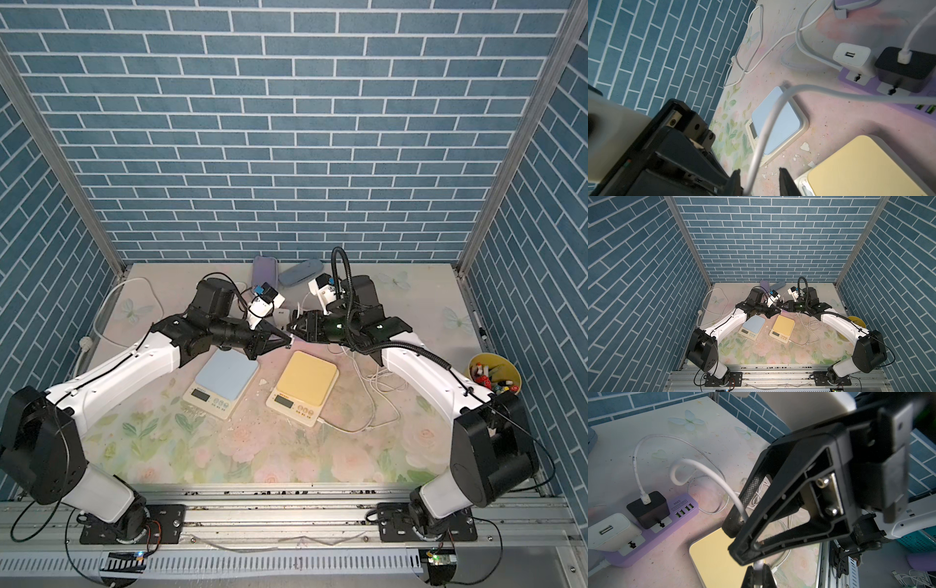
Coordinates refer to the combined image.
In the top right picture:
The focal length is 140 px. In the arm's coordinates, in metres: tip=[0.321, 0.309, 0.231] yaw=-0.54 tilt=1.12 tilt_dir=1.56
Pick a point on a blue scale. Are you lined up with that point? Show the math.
Blue scale: pixel (788, 122)
Going straight down, the gripper lands at: (758, 174)
Gap right in the image ≈ -0.093 m (as if seen from straight overhead; perspective puts the point's pixel right of the landing spot)
Gap up in the image ≈ 0.088 m
Image right, in the arm's axes = (cos(yaw), sin(yaw)) = (cos(-0.54), sin(-0.54)) = (0.858, -0.514)
Image up, in the arm's axes = (-sin(yaw), cos(yaw)) = (0.514, 0.858)
Move = gap right · image right + gap up · image up = -0.093 · (0.858, -0.514) + 0.088 · (0.514, 0.858) = (-0.035, 0.123) m
Goal = tip + move = (0.321, 0.309) + (-0.035, 0.123) = (0.286, 0.432) m
Distance to move = √((-0.035)² + 0.123²) = 0.128 m
Lined up (within 0.02 m)? 0.128 ≥ 0.02, so no
